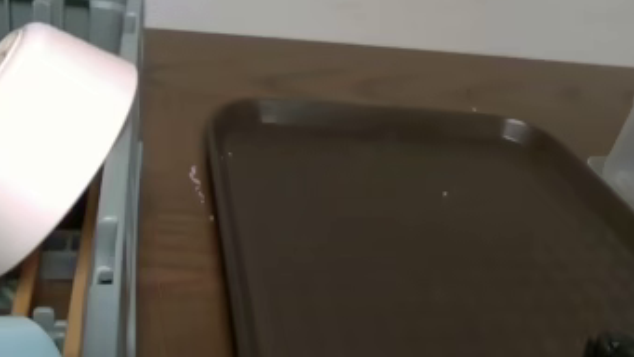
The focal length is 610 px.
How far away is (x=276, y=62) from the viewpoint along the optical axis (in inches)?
22.60

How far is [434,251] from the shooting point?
38.2cm

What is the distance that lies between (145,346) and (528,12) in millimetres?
573

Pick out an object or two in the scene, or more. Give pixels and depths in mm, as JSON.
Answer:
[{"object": "white bowl", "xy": [17, 147], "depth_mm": 224}]

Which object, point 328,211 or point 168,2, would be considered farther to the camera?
point 168,2

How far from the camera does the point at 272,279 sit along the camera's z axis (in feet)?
1.088

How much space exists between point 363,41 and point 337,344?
1.365ft

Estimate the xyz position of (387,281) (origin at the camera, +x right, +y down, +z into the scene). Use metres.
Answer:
(0.040, 0.059, 0.350)

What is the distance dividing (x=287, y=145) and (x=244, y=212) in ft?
0.291

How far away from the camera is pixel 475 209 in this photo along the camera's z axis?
43.1 centimetres

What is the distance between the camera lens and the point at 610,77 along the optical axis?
2.370 ft

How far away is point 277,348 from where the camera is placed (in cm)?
29.5

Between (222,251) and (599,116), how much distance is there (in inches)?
17.66

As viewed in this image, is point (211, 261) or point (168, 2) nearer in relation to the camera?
point (211, 261)

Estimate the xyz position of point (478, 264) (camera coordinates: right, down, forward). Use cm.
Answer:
(9.9, 5.3, 38.1)

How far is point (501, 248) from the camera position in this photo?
1.315 feet

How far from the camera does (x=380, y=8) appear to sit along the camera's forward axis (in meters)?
0.630

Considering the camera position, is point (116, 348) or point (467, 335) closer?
point (116, 348)
